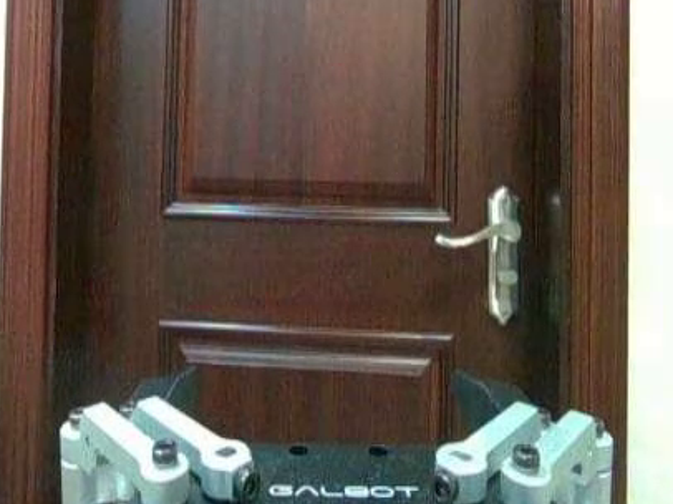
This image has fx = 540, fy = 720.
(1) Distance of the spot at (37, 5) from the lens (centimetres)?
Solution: Its depth is about 72.6cm.
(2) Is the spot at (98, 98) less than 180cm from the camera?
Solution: Yes
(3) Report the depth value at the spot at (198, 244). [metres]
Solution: Estimated at 0.837m.
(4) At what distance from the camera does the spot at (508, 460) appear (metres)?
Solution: I'd estimate 0.143m.
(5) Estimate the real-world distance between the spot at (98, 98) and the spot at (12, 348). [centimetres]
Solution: My estimate is 31.5cm.
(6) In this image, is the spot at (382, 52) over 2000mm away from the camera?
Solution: No
